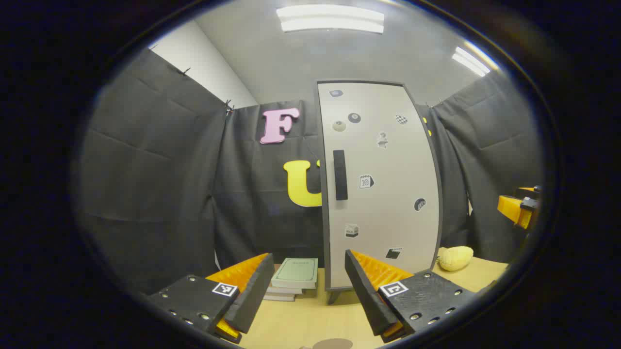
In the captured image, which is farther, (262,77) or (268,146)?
(262,77)

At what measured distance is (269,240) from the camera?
995mm

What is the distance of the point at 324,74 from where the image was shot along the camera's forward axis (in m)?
2.083

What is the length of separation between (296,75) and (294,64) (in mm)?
289

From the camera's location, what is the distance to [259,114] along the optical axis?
1.201m

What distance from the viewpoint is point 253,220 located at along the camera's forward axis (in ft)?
3.325

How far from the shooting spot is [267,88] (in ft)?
8.152

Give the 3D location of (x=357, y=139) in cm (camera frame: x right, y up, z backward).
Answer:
(18.2, 15.6, -54.3)

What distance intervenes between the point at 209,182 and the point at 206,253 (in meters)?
0.546

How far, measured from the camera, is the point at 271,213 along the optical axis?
1.027 metres

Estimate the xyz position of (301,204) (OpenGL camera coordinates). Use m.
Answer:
(-0.051, -0.221, -1.033)

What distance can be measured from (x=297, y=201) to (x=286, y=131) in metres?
0.613

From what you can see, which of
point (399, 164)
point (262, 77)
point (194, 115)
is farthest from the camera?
point (262, 77)

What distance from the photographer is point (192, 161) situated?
782mm

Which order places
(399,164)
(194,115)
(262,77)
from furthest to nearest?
(262,77)
(194,115)
(399,164)

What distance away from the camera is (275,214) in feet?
3.366

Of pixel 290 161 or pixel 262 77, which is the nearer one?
pixel 290 161

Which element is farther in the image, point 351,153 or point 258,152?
point 258,152

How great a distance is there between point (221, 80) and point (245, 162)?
1634mm

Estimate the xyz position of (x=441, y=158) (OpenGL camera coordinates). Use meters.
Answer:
(0.995, 0.153, -0.838)

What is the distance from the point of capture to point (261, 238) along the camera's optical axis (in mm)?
995

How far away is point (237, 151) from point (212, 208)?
1.727ft

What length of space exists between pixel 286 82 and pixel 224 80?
3.831 feet
